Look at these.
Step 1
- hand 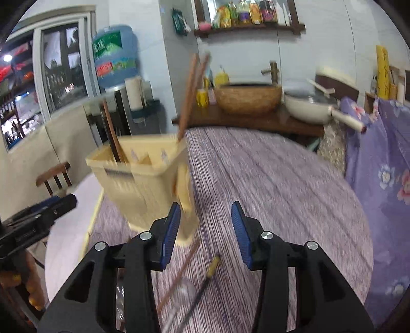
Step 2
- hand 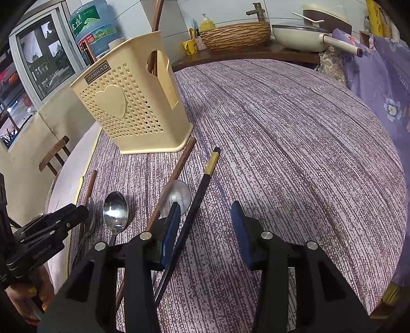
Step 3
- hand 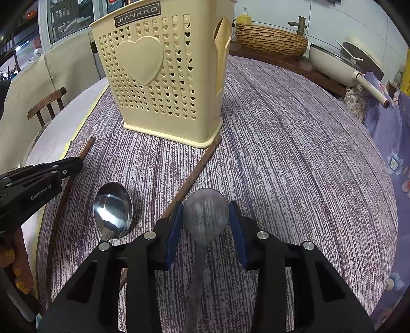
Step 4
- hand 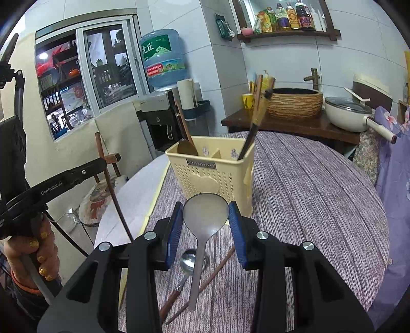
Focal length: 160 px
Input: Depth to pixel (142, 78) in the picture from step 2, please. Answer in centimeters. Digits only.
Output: 13.1
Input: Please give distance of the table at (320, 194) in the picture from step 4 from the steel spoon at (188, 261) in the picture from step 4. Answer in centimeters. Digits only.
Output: 31.3
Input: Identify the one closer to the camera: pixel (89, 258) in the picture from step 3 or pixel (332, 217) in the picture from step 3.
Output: pixel (89, 258) in the picture from step 3
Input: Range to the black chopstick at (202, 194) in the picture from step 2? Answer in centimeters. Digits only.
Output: 15.5
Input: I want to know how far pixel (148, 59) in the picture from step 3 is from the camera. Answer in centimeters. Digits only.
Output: 10.5
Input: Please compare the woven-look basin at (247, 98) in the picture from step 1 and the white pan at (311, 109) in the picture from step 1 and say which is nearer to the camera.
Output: white pan
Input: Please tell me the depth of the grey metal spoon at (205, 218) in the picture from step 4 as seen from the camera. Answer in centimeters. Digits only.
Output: 11.2
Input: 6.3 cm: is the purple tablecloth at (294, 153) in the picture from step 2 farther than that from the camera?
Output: yes
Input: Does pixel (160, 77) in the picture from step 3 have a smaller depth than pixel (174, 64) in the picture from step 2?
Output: yes
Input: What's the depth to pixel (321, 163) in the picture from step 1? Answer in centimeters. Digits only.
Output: 34.6
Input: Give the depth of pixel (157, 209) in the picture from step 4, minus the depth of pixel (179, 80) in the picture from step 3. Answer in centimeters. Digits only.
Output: 25.6
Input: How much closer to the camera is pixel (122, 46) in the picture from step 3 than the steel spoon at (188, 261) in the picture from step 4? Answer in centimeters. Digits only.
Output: 12.4
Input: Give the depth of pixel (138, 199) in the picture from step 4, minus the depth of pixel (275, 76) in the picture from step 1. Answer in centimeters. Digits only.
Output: -38.3
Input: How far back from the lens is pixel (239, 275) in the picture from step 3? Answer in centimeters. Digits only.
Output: 9.3
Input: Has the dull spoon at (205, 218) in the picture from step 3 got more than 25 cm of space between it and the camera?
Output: no
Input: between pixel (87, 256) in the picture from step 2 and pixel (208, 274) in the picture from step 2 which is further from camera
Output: pixel (208, 274) in the picture from step 2
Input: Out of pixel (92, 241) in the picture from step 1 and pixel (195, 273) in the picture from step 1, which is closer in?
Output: pixel (195, 273) in the picture from step 1
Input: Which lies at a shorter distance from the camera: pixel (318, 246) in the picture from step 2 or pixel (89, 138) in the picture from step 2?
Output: pixel (318, 246) in the picture from step 2
